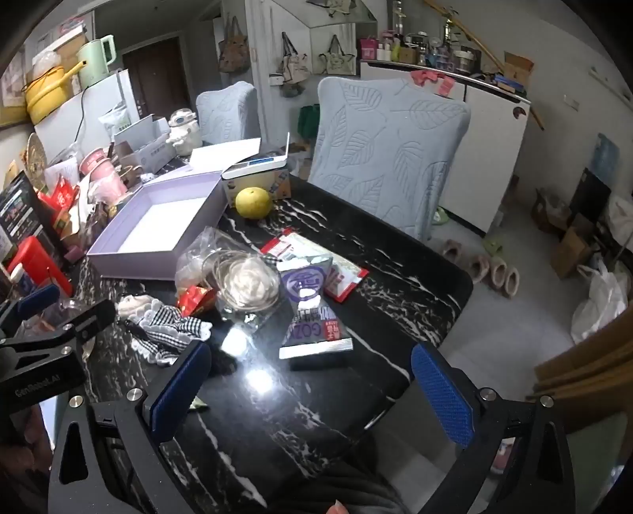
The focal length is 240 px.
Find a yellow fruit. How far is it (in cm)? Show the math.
Location: (253, 203)
Edge pixels: (251, 219), (254, 186)
Size in the image = √((254 − 251)² + (219 − 186)²) = 33 px
True size ≈ 5.2 cm
Depth = focal length × true size / size in the image = 240 × 5.2 / 33 = 37.8 cm
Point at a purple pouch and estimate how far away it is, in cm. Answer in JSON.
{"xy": [309, 301], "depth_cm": 22.4}
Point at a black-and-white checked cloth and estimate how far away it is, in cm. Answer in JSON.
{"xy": [170, 320], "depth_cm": 22.1}
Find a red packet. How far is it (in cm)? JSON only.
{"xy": [194, 299], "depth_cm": 24.0}
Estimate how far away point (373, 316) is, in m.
0.26
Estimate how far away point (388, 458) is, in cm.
34.7
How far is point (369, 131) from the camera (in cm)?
55.6
